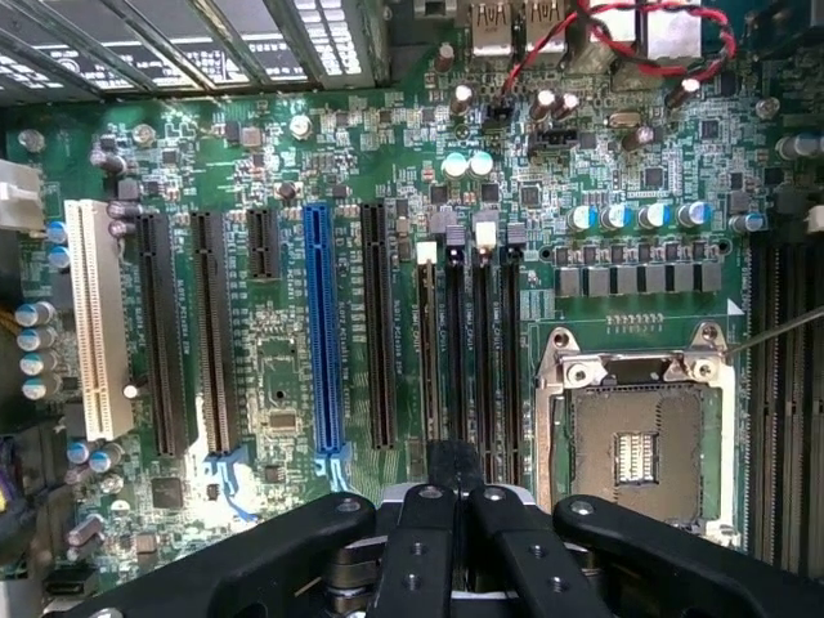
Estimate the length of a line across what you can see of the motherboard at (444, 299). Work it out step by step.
Actual size: about 27.2 cm
Edge pixels: (29, 325), (751, 280)
Apparent size = sqrt((751 - 29)^2 + (325 - 280)^2) = 723 px
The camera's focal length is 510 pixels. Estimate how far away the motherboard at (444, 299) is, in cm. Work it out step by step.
Depth = focal length * actual size / apparent size = 510 * 27.2 / 723 = 19.2 cm
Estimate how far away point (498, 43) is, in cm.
16.8
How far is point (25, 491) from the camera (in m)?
0.171
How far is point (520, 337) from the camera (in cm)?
19.2
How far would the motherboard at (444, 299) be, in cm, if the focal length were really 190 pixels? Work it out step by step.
Depth = focal length * actual size / apparent size = 190 * 27.2 / 723 = 7.1 cm
